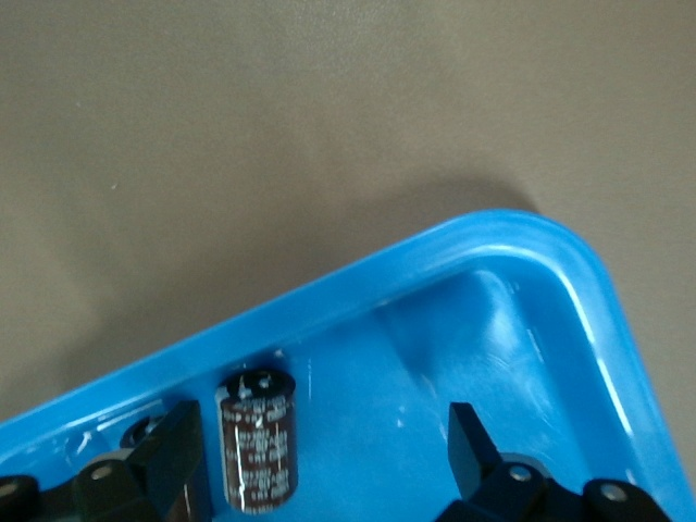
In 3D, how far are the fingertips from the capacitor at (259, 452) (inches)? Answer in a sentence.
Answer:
Measured from the fingertips, the capacitor at (259, 452) is 1.1 inches away.
